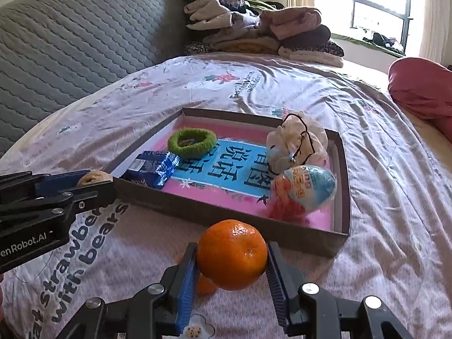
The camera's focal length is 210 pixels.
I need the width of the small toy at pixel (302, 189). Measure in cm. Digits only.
4.6
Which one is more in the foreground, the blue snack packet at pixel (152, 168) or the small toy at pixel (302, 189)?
small toy
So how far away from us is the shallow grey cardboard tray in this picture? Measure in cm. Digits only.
19.1
